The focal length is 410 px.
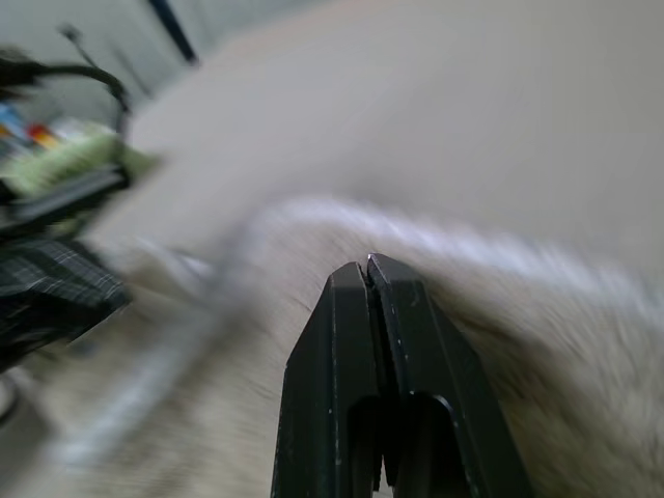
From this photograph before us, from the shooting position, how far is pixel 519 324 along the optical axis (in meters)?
0.09

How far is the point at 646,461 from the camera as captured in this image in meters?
0.07

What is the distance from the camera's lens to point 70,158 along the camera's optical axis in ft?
1.50

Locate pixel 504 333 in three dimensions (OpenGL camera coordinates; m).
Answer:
(0.040, -0.019, -0.091)

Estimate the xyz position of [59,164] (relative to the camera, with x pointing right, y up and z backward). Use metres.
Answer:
(-0.300, 0.095, -0.454)

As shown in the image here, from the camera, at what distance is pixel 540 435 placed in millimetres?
75

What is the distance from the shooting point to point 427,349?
64 millimetres

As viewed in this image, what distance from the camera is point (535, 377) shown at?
0.273 ft

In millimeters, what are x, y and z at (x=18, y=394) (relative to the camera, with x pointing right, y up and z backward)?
(-182, -86, -238)

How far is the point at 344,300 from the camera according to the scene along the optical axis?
0.07 meters

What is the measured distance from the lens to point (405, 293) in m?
0.07

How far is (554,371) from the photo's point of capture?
0.271 ft
